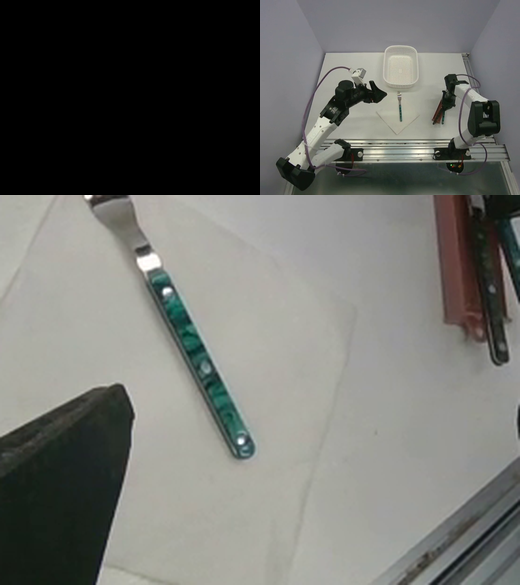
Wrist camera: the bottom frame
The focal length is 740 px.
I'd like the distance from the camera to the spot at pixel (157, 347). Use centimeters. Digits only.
41.9
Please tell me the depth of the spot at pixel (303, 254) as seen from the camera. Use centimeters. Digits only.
47.9
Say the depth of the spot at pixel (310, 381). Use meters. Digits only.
0.465
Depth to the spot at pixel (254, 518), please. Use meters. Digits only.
0.432
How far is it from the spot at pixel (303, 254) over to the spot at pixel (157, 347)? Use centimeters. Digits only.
12.3
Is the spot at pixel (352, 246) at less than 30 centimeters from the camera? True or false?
false
